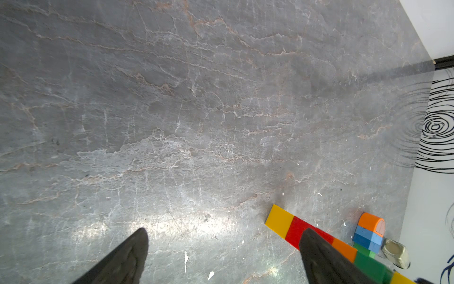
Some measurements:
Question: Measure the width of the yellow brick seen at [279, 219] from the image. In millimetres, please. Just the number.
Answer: 33

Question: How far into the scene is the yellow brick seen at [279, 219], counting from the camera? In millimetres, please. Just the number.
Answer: 226

